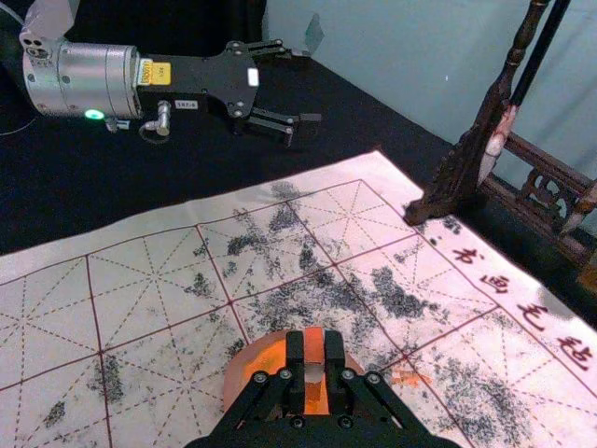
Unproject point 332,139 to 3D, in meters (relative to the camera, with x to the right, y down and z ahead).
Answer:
(0.049, -0.114, 0.495)

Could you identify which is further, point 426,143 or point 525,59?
point 426,143

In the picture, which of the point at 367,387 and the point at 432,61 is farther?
the point at 432,61

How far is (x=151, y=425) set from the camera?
0.228 meters

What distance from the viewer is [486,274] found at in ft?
1.073

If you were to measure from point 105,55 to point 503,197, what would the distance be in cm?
34.2

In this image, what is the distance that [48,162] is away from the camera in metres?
0.423

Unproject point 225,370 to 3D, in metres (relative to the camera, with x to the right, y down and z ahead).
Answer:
(-0.050, 0.102, 0.256)

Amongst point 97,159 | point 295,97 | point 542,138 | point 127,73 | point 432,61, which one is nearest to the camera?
point 127,73

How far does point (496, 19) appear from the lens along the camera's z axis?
39.7 cm

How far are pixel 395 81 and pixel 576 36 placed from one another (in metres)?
0.246

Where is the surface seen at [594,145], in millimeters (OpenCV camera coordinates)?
(288, -76, 351)

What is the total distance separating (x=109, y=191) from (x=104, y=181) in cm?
2.1

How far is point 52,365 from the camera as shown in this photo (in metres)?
0.253

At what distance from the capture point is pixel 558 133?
37.6cm

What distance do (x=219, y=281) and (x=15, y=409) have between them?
155 mm

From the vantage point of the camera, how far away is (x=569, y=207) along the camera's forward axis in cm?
26.6

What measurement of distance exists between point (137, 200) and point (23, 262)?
0.373 feet

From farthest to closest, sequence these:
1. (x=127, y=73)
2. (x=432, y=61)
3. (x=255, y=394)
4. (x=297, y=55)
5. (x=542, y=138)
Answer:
(x=432, y=61), (x=542, y=138), (x=297, y=55), (x=127, y=73), (x=255, y=394)

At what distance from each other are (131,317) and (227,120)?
17.2 cm

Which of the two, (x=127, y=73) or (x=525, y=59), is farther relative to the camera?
(x=525, y=59)

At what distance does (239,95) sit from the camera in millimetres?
294

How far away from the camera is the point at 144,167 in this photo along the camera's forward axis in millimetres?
426
